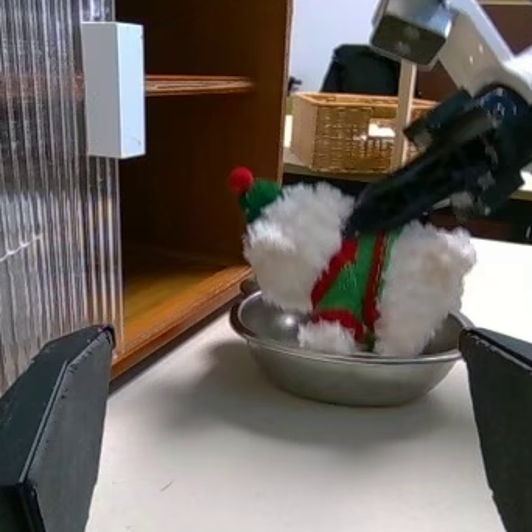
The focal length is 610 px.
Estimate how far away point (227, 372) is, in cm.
37.2
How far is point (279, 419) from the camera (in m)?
0.324
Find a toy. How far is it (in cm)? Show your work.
Location: (378, 291)
Edge pixels: (244, 241), (450, 312)
Apparent span = √((450 − 244)² + (312 − 241)²) = 218 px
Actual span ≈ 12.5 cm
Distance = focal length × actual span ÷ apparent span = 610 × 12.5 ÷ 218 = 35.0 cm
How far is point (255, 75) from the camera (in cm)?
47.2
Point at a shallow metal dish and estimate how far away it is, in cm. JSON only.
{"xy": [364, 380], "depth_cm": 33.1}
